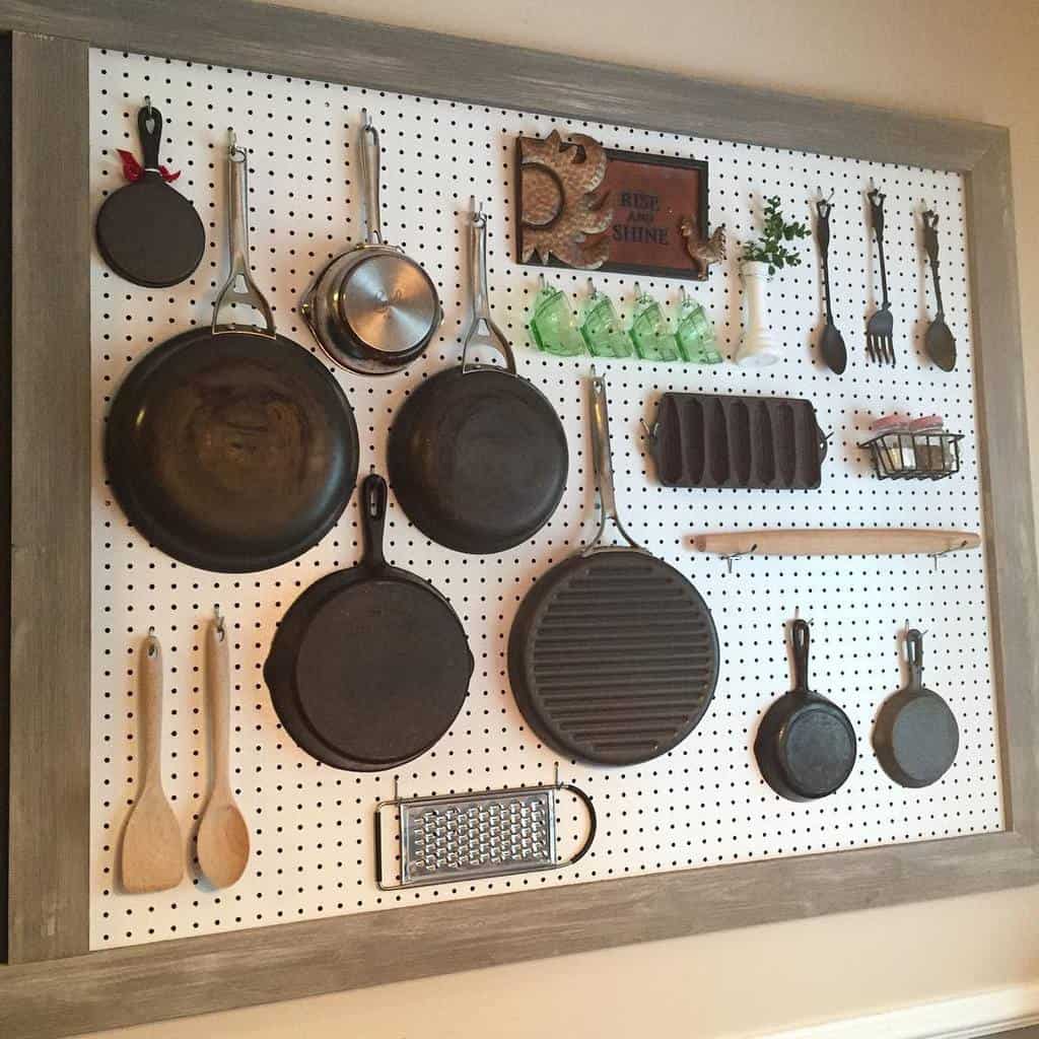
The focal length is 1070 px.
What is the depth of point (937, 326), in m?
1.744
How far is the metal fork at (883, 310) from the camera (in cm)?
171.4
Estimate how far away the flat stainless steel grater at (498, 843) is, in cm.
139.5
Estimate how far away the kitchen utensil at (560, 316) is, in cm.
148.8
